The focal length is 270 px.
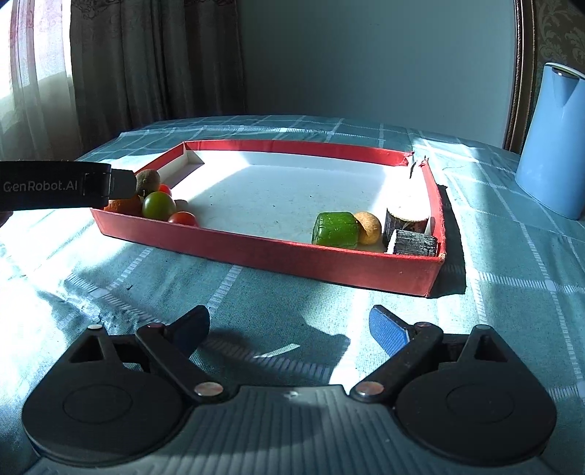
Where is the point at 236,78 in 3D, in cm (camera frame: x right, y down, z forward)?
(-26.7, -83.2, 118.5)

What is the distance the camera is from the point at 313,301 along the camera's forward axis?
0.569 feet

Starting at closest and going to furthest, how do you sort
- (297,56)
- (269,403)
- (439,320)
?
1. (269,403)
2. (439,320)
3. (297,56)

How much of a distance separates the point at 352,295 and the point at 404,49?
1051mm

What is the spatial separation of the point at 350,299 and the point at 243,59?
139.2 centimetres

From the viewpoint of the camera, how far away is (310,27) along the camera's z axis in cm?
90.3

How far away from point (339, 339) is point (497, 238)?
19.6 cm

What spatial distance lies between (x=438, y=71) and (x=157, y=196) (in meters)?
1.038

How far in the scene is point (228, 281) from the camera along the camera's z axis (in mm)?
190

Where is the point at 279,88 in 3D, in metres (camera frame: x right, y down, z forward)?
(-0.048, -0.735, 1.149)

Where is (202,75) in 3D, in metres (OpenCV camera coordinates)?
(-0.402, -0.773, 1.045)

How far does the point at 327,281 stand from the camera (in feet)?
0.612

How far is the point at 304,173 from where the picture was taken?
0.319 metres

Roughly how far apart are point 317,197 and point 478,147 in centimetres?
46.4

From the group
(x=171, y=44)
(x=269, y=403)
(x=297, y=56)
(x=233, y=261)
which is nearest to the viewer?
(x=269, y=403)

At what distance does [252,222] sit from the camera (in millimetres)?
245

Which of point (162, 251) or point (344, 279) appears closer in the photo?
point (344, 279)

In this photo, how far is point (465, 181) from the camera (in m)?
0.313

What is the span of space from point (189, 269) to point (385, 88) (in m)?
1.057

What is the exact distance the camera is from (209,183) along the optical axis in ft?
1.018

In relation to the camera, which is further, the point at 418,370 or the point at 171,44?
the point at 171,44

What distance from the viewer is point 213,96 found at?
3.707ft

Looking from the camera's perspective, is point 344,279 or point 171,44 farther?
point 171,44
